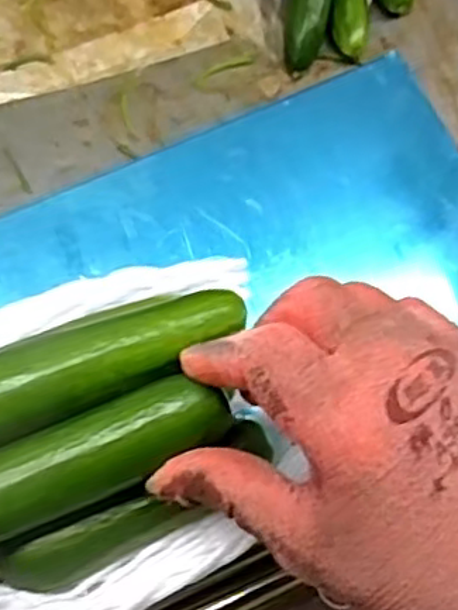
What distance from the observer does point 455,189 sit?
0.400 meters

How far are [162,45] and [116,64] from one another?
0.038 metres

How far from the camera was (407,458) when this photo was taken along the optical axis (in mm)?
237

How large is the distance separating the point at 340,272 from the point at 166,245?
0.081m

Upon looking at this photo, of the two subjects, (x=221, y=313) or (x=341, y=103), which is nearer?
(x=221, y=313)

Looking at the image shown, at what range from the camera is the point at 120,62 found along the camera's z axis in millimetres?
620

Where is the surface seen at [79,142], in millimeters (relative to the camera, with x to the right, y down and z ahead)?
(-109, -115, 595)

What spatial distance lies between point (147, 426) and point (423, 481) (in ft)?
0.307

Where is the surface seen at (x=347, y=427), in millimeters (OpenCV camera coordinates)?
(35, 37, 235)

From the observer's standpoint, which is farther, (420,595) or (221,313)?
(221,313)

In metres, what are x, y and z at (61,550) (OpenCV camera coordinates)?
(-0.062, 0.090, 0.281)

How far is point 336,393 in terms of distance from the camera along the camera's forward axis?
241 millimetres

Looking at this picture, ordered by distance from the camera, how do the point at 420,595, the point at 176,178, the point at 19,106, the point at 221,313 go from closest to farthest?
the point at 420,595 < the point at 221,313 < the point at 176,178 < the point at 19,106

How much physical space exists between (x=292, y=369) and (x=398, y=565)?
6.8 cm

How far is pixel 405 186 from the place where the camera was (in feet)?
1.307

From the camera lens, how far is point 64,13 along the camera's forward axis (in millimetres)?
635

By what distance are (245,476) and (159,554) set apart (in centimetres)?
5.8

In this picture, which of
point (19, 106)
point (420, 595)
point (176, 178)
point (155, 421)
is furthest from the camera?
point (19, 106)

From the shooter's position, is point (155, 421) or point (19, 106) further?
point (19, 106)

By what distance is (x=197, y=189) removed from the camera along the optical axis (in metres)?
0.388

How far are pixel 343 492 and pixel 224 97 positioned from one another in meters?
0.431

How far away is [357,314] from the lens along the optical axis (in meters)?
0.265

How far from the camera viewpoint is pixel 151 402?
280 millimetres
